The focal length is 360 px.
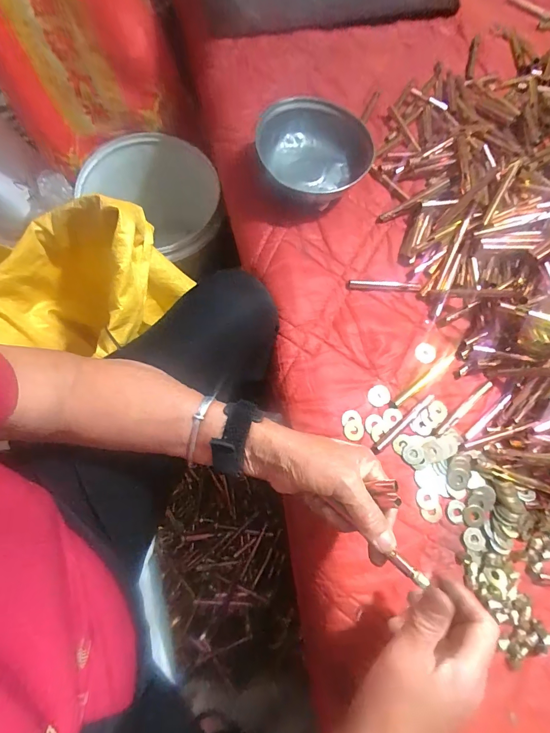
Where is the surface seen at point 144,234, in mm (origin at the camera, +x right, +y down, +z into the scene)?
(-173, -175, 480)

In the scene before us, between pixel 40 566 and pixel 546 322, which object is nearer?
pixel 40 566

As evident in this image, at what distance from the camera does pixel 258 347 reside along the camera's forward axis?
1.354 feet

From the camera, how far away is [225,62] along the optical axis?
66.9 centimetres

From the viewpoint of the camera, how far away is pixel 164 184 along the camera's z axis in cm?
81.0

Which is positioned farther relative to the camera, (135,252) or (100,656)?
(135,252)

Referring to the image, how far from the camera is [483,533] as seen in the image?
1.205ft

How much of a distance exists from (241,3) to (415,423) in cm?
69.8

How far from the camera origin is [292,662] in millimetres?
667

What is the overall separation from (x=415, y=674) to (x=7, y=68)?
108.3 cm

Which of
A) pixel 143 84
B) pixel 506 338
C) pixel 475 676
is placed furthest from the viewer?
pixel 143 84

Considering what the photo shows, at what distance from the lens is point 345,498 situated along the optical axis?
0.277 meters

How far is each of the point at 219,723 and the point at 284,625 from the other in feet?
0.554

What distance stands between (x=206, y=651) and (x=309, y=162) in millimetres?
828

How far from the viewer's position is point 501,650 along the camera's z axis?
0.341 m

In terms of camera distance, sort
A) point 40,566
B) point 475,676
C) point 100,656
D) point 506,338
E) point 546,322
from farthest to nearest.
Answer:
point 506,338 → point 546,322 → point 100,656 → point 40,566 → point 475,676

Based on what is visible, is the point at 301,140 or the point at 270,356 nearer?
the point at 270,356

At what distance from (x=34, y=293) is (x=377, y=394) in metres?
0.562

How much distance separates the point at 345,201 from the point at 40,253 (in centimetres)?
45.2

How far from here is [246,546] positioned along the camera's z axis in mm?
644

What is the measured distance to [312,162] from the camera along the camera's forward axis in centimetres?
49.4

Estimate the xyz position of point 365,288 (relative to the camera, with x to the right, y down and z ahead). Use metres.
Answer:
(0.111, -0.096, 0.444)

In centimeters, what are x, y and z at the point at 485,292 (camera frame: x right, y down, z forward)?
(24.3, -8.5, 41.7)
